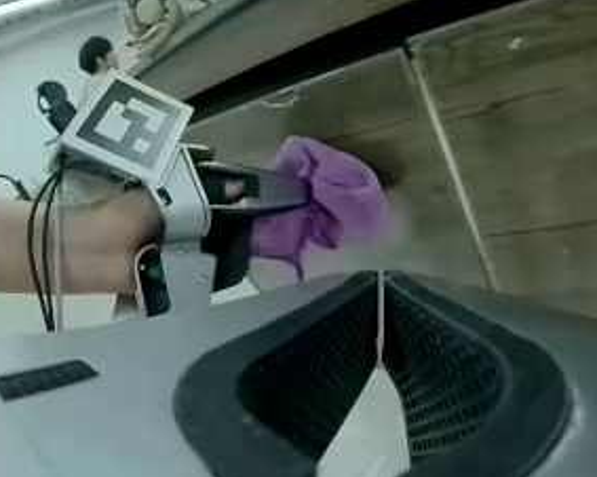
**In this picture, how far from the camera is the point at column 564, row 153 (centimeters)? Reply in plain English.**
In camera coordinates, the point at column 564, row 153 has a depth of 18.1 centimetres.

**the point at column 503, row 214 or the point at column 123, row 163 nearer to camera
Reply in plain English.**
Of the point at column 503, row 214 and the point at column 123, row 163, the camera is closer to the point at column 123, row 163.

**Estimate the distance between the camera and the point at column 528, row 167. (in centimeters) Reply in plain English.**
Looking through the camera, the point at column 528, row 167 is about 20.5 centimetres away.

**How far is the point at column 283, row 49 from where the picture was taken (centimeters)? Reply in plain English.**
From the look of it, the point at column 283, row 49 is 23.1 centimetres from the camera.

